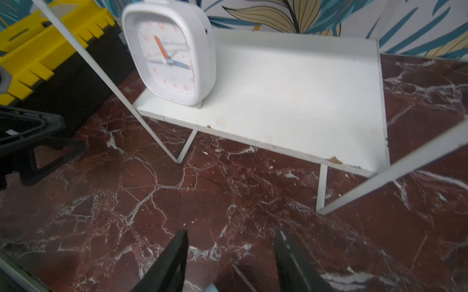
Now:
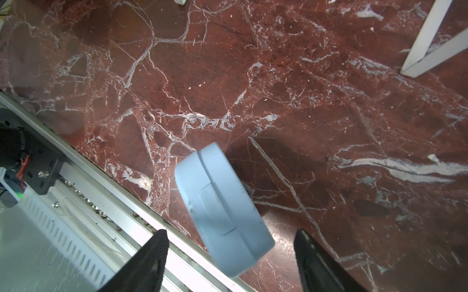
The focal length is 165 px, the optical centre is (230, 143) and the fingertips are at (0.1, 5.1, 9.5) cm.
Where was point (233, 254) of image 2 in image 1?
out of view
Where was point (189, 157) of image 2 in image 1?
out of view
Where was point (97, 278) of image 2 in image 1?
out of view
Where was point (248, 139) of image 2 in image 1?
[232, 266]
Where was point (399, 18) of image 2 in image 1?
[307, 179]
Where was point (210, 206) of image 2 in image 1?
out of view
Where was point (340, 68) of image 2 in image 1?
[283, 208]
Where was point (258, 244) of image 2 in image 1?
out of view
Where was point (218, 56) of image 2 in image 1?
[205, 199]
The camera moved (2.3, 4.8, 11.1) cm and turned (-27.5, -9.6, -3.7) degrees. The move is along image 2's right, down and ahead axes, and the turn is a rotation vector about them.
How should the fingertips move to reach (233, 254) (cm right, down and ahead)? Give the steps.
In image 1: out of view, so can't triangulate
Depth ≈ 10.1 cm
Right of the camera ≈ 0.2 cm
Down from the camera ≈ 6.3 cm
Offset = (right, down, depth) − fingertips = (0.2, 6.3, 10.1) − (0.1, 5.1, 9.5) = (0.1, 1.2, 0.6) cm
Between the fingers? maybe
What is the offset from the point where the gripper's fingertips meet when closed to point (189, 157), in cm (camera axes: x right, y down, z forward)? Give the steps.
In image 1: out of view, so can't triangulate
Depth ≈ 12.7 cm
Right of the camera ≈ -3.1 cm
Down from the camera ≈ 0.9 cm
Offset = (right, down, depth) − fingertips = (-3.1, 0.9, 12.7) − (0.1, 5.1, 9.5) = (-3.2, -4.2, 3.2) cm
Between the fingers? no
